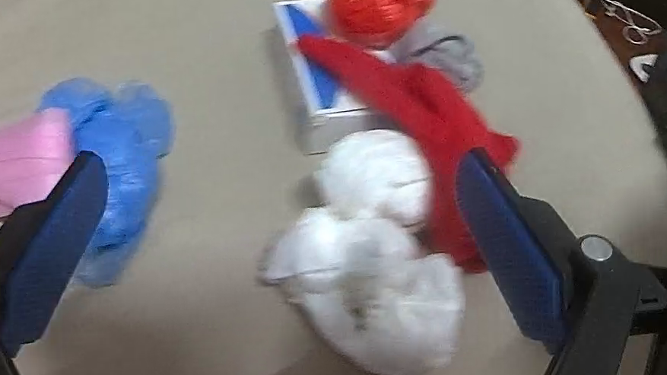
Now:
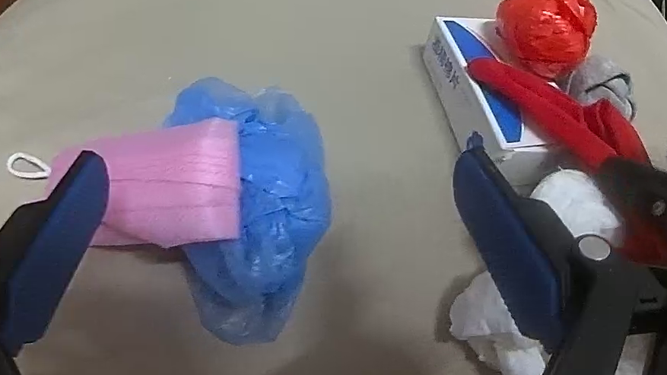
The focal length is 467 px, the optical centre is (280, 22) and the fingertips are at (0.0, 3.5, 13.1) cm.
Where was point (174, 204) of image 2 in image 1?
[26, 175]
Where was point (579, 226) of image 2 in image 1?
[368, 181]
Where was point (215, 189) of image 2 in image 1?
[52, 160]
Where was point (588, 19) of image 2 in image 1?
out of view
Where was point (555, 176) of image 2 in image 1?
[356, 135]
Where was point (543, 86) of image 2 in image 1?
[362, 55]
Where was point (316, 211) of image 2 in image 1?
[138, 175]
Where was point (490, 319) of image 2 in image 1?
[288, 262]
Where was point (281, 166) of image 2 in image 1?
[116, 142]
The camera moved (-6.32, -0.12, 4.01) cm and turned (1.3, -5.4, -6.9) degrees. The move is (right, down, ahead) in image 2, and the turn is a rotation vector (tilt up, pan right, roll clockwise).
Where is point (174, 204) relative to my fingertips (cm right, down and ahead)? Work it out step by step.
Match in image 1: (26, 175)
Lens distortion: too large to triangulate
Estimated depth ≈ 13.4 cm
Right of the camera ≈ -3.3 cm
Down from the camera ≈ 5.6 cm
Offset = (right, down, depth) - fingertips = (-3.3, 5.6, 13.4) - (0.0, 3.5, 13.1) = (-3.3, 2.1, 0.3) cm
If I closed now, would that point be between the fingertips? no
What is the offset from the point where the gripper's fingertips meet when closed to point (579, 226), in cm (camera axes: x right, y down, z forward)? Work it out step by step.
Match in image 1: (368, 181)
Lens distortion: too large to triangulate
Estimated depth ≈ 13.1 cm
Right of the camera ≈ 10.8 cm
Down from the camera ≈ 7.3 cm
Offset = (right, down, depth) - fingertips = (10.8, 7.3, 13.1) - (0.0, 3.5, 13.1) = (10.8, 3.8, 0.0) cm
If I closed now, would that point be between the fingertips? no
